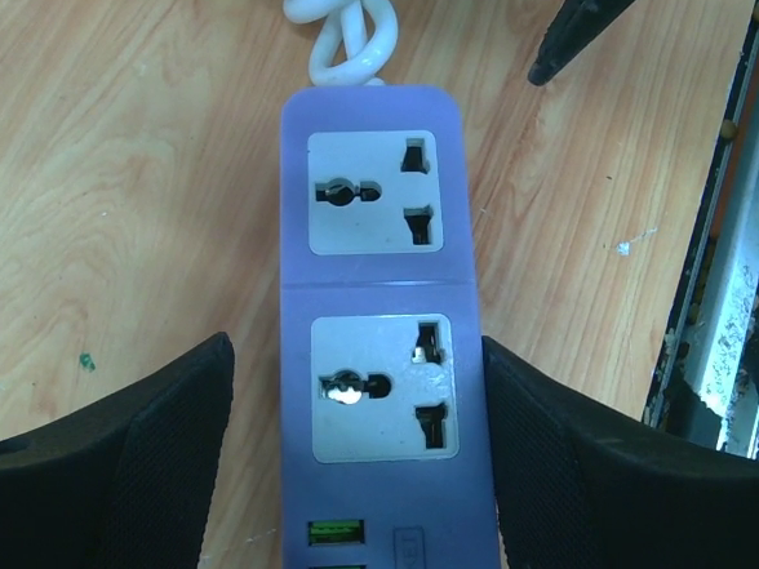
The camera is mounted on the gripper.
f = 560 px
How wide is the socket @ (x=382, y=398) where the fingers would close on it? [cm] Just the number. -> 3.3
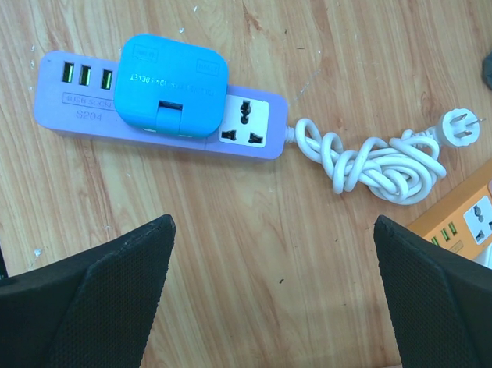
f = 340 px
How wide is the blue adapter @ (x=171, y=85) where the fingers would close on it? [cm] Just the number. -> 6.4
